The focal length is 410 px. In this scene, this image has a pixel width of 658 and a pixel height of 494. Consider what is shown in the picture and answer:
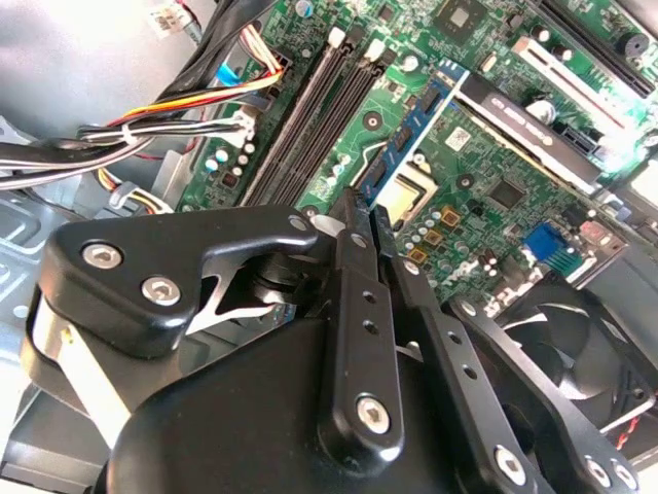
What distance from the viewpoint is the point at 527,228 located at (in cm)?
29.0

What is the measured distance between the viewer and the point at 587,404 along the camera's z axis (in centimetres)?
19.4

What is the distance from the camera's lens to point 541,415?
9.5cm

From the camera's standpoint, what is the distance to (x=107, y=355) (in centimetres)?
7.1

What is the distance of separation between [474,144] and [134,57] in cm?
21.7

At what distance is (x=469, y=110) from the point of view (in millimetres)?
183

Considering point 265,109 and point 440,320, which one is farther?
point 265,109

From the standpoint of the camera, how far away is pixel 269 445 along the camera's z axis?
6.1 cm

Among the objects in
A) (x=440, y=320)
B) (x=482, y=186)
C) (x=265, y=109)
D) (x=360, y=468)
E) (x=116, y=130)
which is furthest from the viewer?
(x=482, y=186)

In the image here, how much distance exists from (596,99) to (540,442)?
208 millimetres

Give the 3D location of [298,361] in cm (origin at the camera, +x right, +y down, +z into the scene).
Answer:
(-0.6, 2.3, 7.9)

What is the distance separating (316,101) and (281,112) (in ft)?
0.08

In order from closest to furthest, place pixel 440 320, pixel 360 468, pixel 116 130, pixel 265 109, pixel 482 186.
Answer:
pixel 360 468
pixel 440 320
pixel 116 130
pixel 265 109
pixel 482 186

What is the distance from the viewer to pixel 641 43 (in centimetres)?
21.7

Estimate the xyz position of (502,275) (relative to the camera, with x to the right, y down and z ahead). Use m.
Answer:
(0.133, 0.024, 0.310)

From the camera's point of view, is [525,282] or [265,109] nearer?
[265,109]

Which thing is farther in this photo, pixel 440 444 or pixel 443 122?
pixel 443 122

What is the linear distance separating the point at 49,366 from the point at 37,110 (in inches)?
9.74

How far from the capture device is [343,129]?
9.78 inches

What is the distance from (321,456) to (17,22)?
30.2cm

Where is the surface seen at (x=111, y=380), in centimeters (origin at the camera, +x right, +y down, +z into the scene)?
(-3.6, 2.3, 6.7)

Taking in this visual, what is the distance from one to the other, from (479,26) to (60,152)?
22.4 centimetres

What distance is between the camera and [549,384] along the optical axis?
103 millimetres
